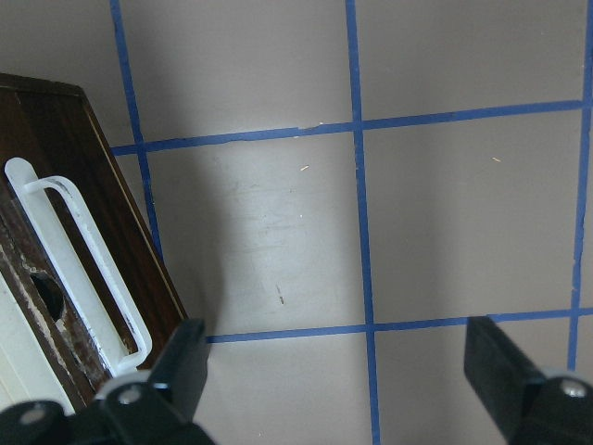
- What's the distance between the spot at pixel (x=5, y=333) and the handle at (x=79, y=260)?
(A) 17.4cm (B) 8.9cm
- (B) 8.9cm
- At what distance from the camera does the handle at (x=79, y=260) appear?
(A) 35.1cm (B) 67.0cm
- (A) 35.1cm
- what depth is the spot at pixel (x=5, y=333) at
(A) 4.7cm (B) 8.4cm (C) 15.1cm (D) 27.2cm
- (D) 27.2cm
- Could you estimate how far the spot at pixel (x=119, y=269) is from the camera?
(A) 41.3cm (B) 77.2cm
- (A) 41.3cm
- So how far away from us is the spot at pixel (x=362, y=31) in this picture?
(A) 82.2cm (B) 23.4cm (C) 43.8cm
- (C) 43.8cm
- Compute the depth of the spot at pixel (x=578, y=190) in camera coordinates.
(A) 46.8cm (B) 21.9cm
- (A) 46.8cm
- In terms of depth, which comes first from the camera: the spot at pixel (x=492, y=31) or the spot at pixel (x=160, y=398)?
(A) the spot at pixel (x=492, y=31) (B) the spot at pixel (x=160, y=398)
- (B) the spot at pixel (x=160, y=398)
